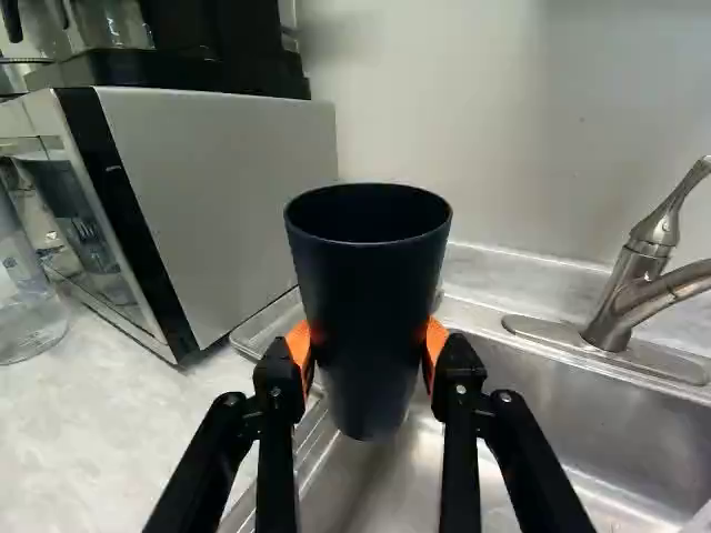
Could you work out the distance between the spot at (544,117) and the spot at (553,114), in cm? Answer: Somewhere around 1.1 cm.
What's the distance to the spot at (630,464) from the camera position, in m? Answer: The camera is 0.370 m from the spot at (630,464).
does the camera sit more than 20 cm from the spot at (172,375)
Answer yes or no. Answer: Yes.
